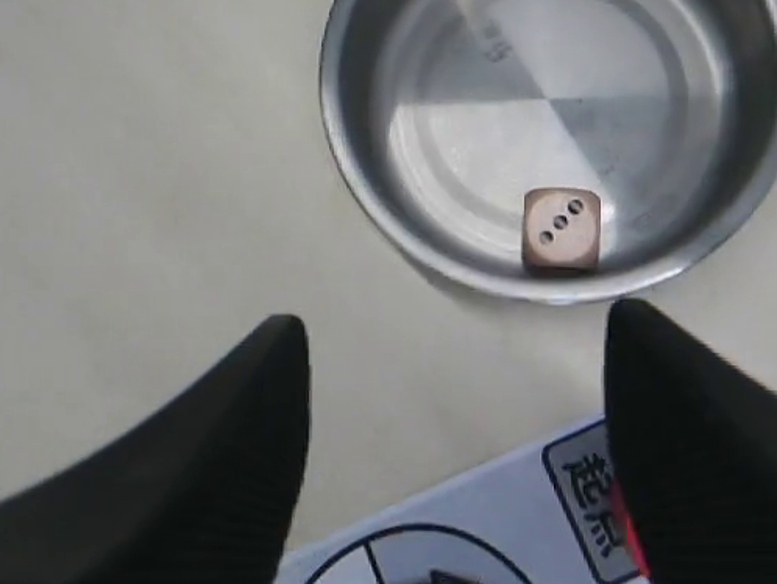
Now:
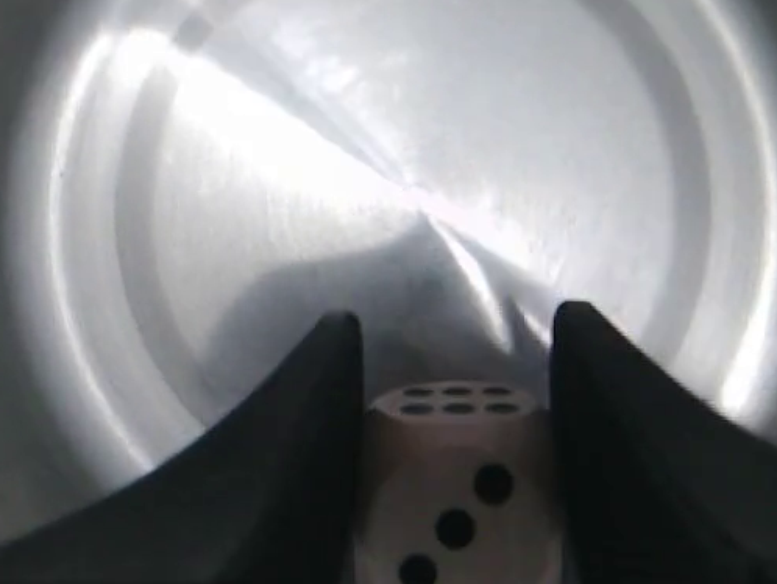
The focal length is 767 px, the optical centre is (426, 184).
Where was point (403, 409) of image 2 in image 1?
on the gripper
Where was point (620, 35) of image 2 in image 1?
[643, 27]
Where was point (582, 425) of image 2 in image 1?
on the gripper
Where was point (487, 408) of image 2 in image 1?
on the gripper
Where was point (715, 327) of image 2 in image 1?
[685, 156]
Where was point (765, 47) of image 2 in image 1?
[707, 29]
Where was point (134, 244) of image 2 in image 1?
[423, 116]
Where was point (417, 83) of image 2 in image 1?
[549, 48]
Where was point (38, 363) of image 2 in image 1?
[385, 159]
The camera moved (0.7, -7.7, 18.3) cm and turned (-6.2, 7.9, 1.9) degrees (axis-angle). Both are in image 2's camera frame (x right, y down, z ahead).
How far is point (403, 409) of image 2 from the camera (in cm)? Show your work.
In image 1: it moves with the camera, so can't triangulate
Depth by eye ≈ 8.5 cm
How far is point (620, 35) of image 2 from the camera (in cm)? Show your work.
In image 1: (643, 27)
Lens distortion: small
With the camera's turn undone = (643, 27) rotated by (6.2, -7.9, -1.9) degrees = (530, -61)
Disparity in y = -61 − 35 = -96 px
Pixels from centre = -61 − 184 = -245 px
Depth = (focal length × move down − pixels from centre × move ahead) / disparity = (767 × (-7.7) − (-245) × 18.3) / (-96) = (-5905.9 − (-4483.5)) / (-96) = -1422.4 / (-96) = 14.8 cm
